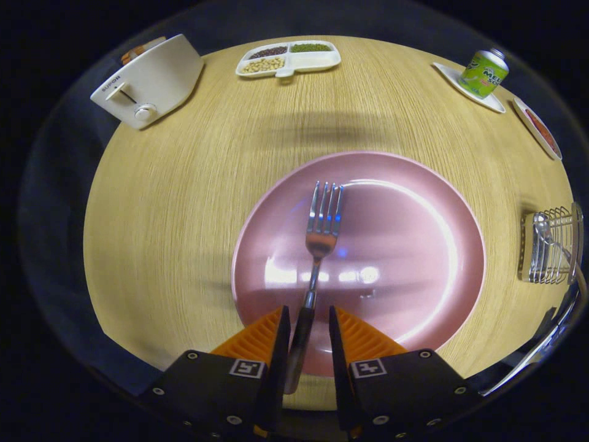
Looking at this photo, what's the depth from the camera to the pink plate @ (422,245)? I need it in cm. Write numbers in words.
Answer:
fourteen centimetres
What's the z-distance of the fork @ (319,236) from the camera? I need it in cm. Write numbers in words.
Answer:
fifteen centimetres
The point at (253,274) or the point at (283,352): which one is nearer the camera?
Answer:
the point at (283,352)
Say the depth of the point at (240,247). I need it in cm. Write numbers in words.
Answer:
fourteen centimetres
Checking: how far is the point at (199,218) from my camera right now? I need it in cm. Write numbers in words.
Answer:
eighteen centimetres
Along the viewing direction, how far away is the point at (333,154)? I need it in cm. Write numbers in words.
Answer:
fourteen centimetres
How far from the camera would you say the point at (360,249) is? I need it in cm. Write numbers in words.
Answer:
fifteen centimetres
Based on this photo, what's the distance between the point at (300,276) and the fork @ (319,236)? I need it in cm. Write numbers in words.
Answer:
four centimetres
